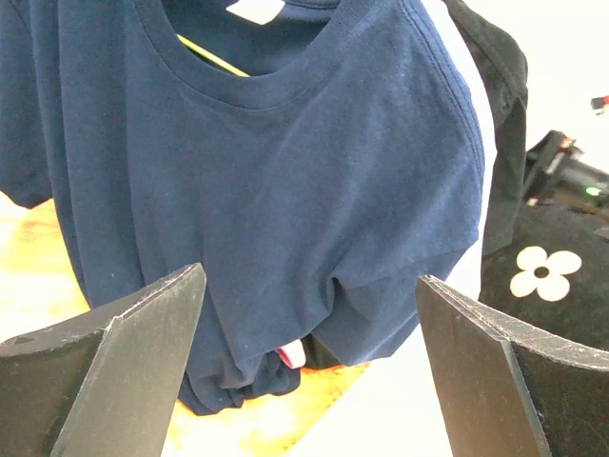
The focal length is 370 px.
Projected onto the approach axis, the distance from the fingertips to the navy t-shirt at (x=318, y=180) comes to 0.105 metres.
